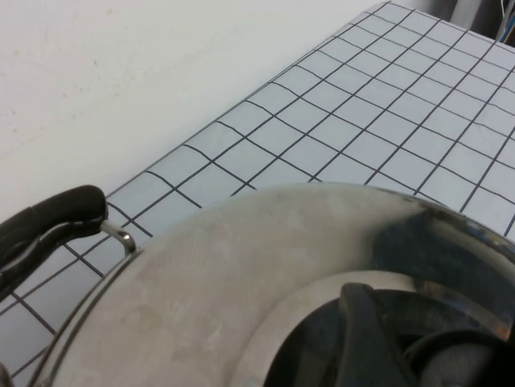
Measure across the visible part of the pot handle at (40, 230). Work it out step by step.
Real size ~ 1.8 cm
Opposite edges: (25, 208), (54, 249)
Size in the image = sqrt((54 - 25)**2 + (249 - 208)**2) = 50 px
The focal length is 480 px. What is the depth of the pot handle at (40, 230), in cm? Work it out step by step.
Depth = focal length * real size / size in the image = 480 * 1.8 / 50 = 17.3 cm
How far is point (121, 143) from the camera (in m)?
0.397
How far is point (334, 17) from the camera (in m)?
0.609
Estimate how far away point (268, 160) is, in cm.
44.8
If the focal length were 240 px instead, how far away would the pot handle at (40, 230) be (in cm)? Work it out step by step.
Depth = focal length * real size / size in the image = 240 * 1.8 / 50 = 8.6 cm
